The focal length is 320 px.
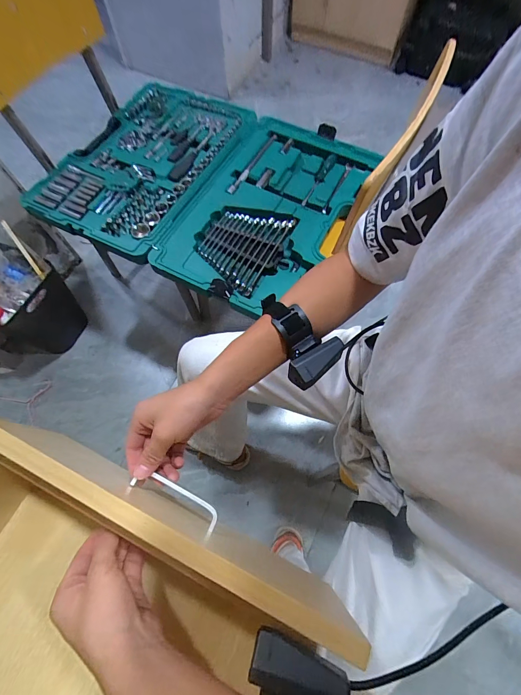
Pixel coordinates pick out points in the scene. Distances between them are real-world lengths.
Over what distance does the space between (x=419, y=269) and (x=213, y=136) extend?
0.802 metres

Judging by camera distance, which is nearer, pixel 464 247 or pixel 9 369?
pixel 464 247

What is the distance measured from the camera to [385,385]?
33.7 cm

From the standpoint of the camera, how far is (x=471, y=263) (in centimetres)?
21.2

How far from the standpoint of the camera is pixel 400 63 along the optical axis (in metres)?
1.421

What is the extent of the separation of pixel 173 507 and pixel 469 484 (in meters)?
0.282

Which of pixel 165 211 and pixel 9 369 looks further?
pixel 9 369

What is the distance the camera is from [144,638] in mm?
249

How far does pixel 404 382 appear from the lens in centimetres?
30.6

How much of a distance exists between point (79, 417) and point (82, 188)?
0.660 metres

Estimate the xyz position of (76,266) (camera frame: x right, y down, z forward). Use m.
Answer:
(-0.683, -0.299, 1.191)

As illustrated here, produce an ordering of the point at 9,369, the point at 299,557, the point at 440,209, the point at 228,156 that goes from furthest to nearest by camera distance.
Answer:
the point at 9,369
the point at 228,156
the point at 299,557
the point at 440,209

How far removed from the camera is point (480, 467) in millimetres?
219

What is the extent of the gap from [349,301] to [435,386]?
15.9 cm

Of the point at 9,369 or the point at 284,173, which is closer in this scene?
the point at 284,173

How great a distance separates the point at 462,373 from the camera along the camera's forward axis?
21.9cm

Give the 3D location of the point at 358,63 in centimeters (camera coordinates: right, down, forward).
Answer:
(45.2, -131.1, 148.3)

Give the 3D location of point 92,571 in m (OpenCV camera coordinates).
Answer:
(-0.143, 0.191, 0.274)

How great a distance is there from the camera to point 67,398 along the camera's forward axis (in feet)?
3.334

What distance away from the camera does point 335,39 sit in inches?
60.24

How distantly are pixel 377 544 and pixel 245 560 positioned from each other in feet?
0.875

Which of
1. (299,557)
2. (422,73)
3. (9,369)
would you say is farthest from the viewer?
(422,73)

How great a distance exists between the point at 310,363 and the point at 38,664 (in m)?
0.409
